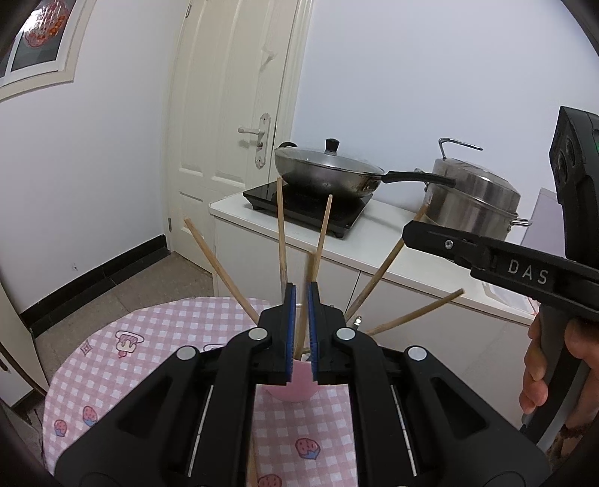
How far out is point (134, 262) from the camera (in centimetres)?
135.9

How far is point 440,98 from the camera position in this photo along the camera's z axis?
616 mm

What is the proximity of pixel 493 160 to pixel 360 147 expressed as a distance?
0.533 m

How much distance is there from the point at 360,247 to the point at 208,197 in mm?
1029

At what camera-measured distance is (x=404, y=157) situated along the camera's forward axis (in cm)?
75.7

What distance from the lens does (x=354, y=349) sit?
0.223ft

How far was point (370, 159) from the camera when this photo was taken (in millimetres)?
814

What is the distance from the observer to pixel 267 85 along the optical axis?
0.867 m

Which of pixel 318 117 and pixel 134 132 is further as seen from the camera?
pixel 134 132

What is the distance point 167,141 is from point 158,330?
139.4 centimetres

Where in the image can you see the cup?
(295, 382)

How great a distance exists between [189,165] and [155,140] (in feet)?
1.259

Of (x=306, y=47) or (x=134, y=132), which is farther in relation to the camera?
(x=134, y=132)

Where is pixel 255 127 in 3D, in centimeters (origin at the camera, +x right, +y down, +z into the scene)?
(-21.1, -47.0, 96.8)

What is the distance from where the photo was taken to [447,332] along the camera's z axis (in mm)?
391

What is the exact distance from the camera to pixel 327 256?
1.505ft

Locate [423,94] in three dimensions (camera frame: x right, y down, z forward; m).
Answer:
(0.440, -0.490, 0.639)

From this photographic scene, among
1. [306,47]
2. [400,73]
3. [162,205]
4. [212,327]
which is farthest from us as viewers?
[162,205]
